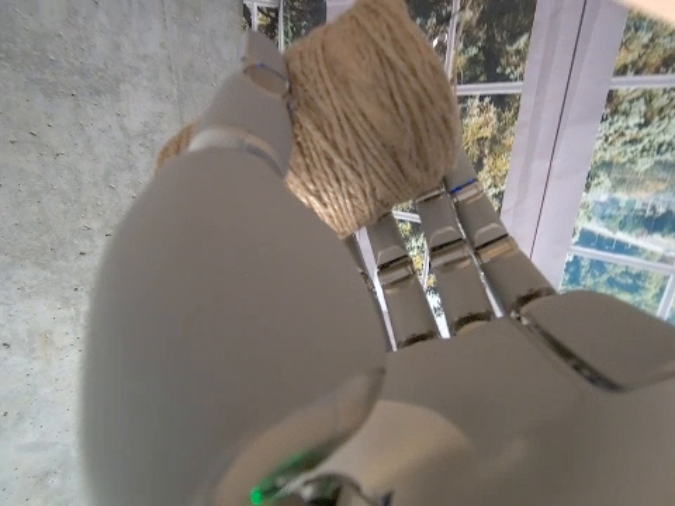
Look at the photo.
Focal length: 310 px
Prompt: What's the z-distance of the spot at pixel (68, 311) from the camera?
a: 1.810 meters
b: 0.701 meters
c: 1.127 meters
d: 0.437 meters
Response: b: 0.701 meters

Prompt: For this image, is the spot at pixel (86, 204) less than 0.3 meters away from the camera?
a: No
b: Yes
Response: a: No

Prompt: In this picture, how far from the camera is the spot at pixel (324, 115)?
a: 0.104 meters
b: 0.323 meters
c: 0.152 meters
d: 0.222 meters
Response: a: 0.104 meters

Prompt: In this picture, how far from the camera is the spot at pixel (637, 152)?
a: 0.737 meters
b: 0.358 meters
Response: b: 0.358 meters

